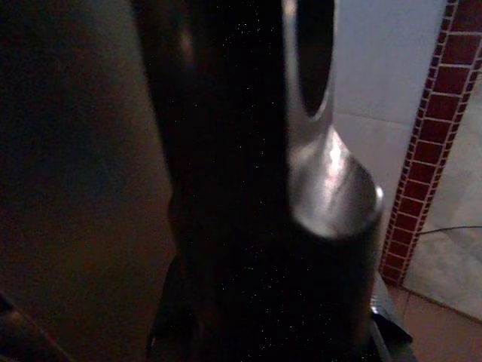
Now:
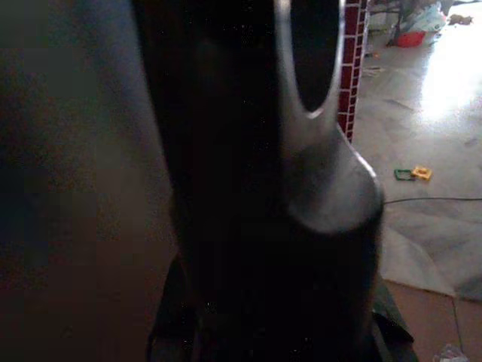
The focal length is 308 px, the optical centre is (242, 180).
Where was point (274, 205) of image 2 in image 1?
on the gripper
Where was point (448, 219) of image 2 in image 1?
out of view
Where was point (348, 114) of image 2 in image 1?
[452, 122]
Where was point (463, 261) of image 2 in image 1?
out of view
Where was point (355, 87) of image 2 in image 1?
[467, 93]
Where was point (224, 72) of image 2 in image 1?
moved
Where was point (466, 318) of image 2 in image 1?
out of view
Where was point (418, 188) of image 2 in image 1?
out of view
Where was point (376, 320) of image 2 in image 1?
on the gripper
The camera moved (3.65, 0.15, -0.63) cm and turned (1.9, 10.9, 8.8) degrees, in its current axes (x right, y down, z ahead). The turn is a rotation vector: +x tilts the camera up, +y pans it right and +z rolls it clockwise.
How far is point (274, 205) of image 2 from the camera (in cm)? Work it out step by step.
Same point in image 1: it moves with the camera, so can't triangulate
Estimated depth ≈ 5.9 cm
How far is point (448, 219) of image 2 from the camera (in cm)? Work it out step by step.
Same point in image 1: out of view, so can't triangulate
Estimated depth ≈ 104.4 cm
